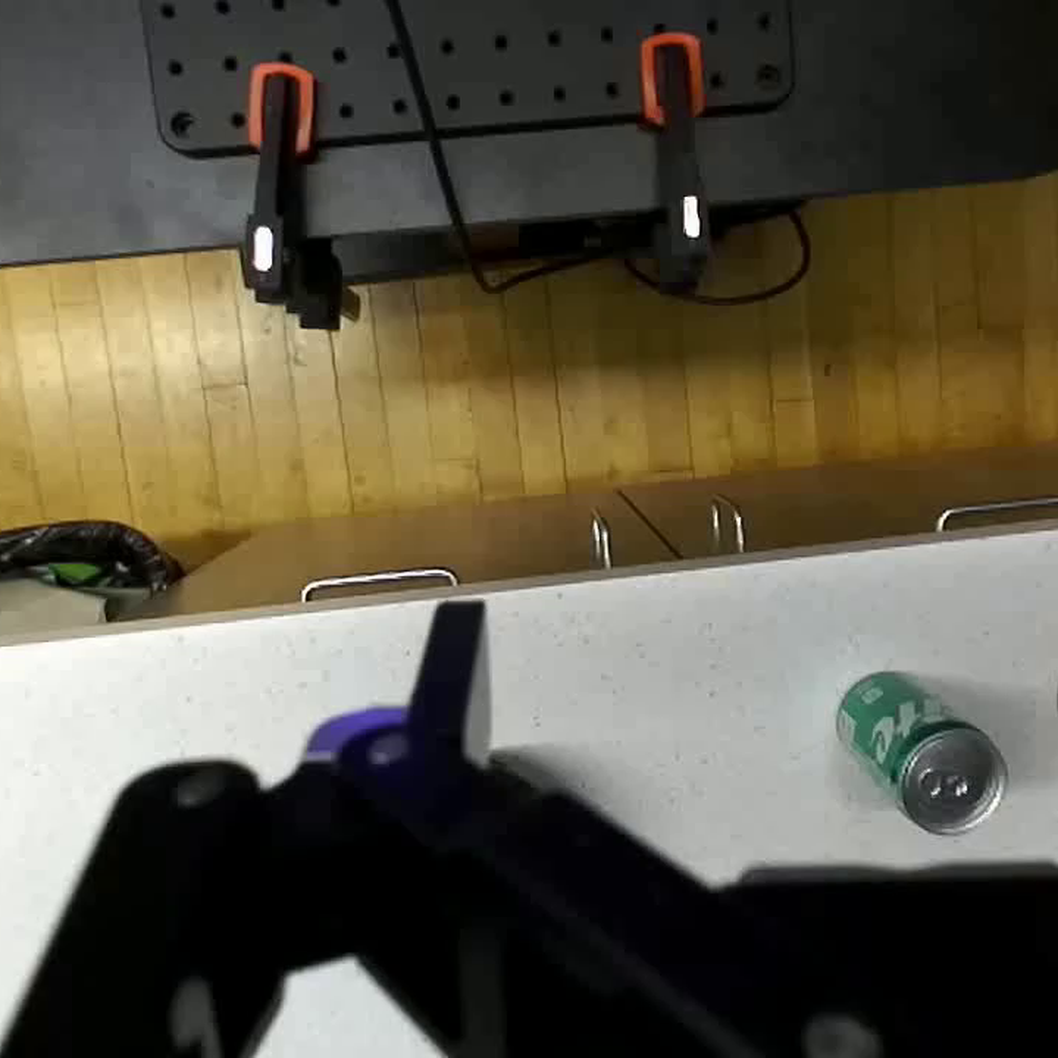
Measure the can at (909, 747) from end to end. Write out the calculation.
True span ~ 10.5 cm
Opposite edges: (842, 695), (991, 810)
Span in the image = sqrt((991 - 842)**2 + (810 - 695)**2) = 188 px
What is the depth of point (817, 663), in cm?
62.8
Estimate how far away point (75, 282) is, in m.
1.40
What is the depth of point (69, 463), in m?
1.43
